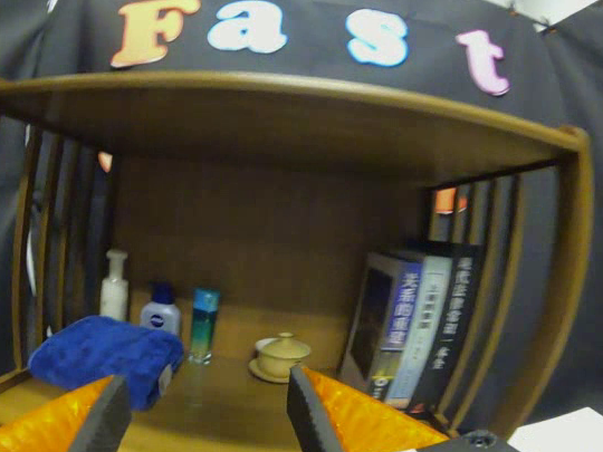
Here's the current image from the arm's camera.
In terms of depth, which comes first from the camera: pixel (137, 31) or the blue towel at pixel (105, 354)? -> the blue towel at pixel (105, 354)
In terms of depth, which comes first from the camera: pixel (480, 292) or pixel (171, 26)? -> pixel (480, 292)
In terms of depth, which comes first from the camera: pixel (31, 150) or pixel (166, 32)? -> pixel (31, 150)
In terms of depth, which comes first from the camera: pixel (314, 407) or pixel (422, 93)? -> pixel (314, 407)
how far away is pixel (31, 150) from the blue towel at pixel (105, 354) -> 32.0 centimetres
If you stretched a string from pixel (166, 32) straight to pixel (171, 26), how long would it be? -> 3.5 centimetres
